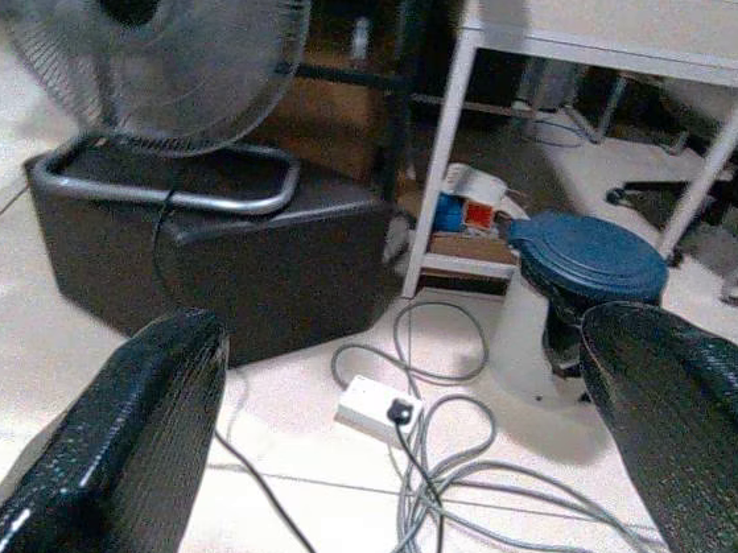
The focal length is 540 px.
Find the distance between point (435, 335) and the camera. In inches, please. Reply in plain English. In camera coordinates, point (435, 335) has a depth of 46.6 inches.
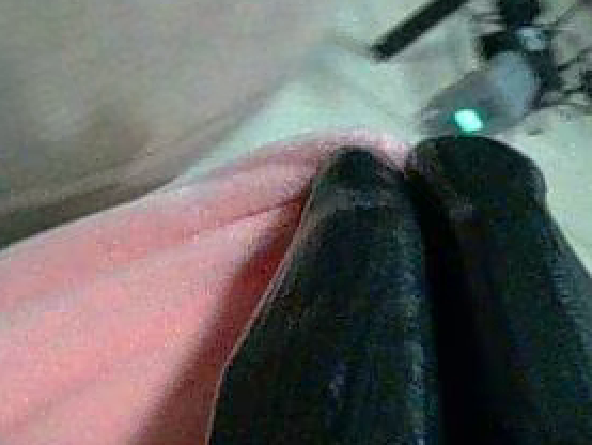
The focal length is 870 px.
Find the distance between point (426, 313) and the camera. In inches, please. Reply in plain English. In camera coordinates, point (426, 313) has a depth of 2.7 inches.
